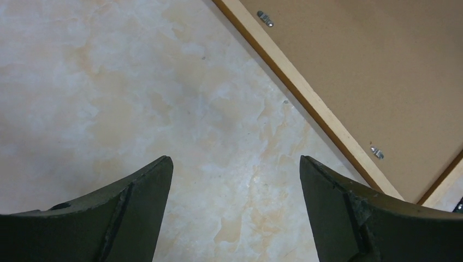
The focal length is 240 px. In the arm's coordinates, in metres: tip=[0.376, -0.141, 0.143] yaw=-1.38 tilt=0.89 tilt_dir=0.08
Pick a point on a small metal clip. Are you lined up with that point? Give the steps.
Small metal clip: pixel (262, 16)
Where the gripper would land if lowered vertically: (220, 149)
Gap right in the picture ≈ 0.047 m
Gap up in the picture ≈ 0.154 m
Picture right, in the arm's axes = (cos(yaw), sin(yaw)) = (cos(-1.38), sin(-1.38)) = (0.190, -0.982)
Picture up, in the arm's axes = (-sin(yaw), cos(yaw)) = (0.982, 0.190)
Move = gap right · picture right + gap up · picture up = 0.047 · (0.190, -0.982) + 0.154 · (0.982, 0.190) = (0.160, -0.017) m
Goal = tip + move = (0.376, -0.141) + (0.160, -0.017) = (0.536, -0.158) m
Length of the move = √(0.160² + (-0.017)²) = 0.161 m
Lined up (within 0.02 m)? 0.161 ≥ 0.02, so no
